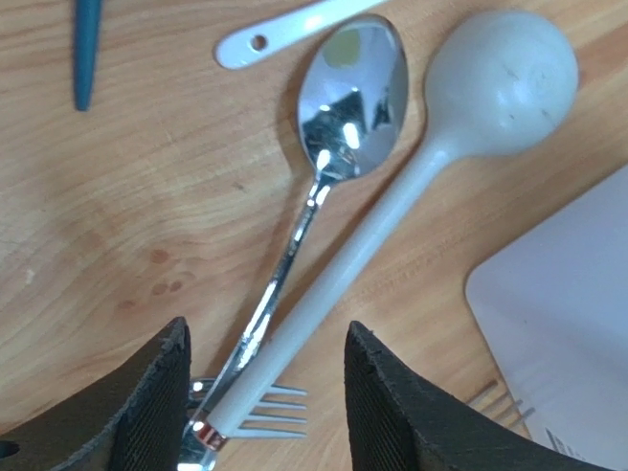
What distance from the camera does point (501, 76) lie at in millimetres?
192

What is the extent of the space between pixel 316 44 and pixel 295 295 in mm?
83

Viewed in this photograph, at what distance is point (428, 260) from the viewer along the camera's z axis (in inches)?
9.04

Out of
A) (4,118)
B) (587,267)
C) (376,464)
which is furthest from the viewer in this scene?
(587,267)

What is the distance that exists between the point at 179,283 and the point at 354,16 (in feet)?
0.334

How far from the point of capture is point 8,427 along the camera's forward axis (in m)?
0.190

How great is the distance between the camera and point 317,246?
0.214 metres

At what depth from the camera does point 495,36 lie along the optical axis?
191 millimetres

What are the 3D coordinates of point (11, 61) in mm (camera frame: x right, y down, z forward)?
(-85, -49, 171)

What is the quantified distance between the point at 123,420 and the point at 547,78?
167 mm

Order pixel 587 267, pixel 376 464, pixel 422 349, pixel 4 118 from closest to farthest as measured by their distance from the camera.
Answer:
1. pixel 376 464
2. pixel 4 118
3. pixel 587 267
4. pixel 422 349

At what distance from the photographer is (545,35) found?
0.638ft

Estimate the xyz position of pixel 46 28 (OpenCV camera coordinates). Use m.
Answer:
(-0.076, -0.059, 0.172)

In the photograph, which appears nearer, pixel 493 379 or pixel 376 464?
pixel 376 464

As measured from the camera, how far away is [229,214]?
0.660ft

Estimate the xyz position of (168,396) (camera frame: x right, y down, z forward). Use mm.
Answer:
(-25, 27, 103)

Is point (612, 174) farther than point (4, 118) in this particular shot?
Yes

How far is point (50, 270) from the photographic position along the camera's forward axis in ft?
0.609

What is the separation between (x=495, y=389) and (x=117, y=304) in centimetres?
15.1

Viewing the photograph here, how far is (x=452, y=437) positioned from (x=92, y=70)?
14.6 cm

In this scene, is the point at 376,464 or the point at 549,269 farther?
the point at 549,269

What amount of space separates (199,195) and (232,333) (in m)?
0.049

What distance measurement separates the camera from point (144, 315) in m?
0.198
